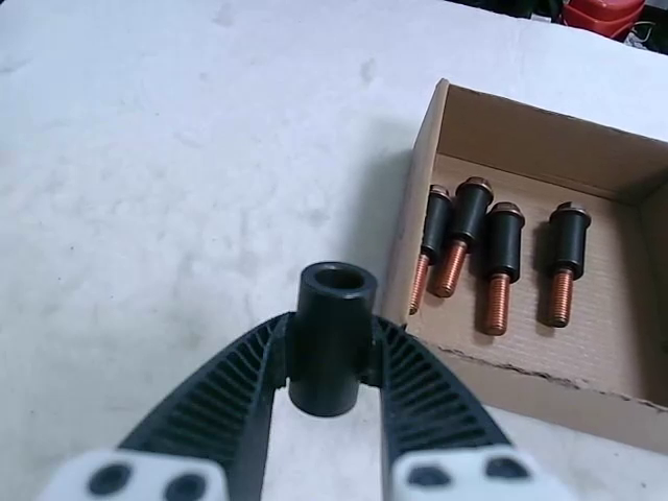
(1) I'm curious how long the black sleeve is.
Solution: 1.7 in
(2) Between the cardboard box @ (x=543, y=395) and the black sleeve @ (x=334, y=329), how far is it?
Solution: 4.3 in
(3) With the gripper opened to 1.7 in, will the black sleeve fit between the fingers?
Solution: yes
(4) So which is further, the black sleeve or the cardboard box?
Solution: the cardboard box
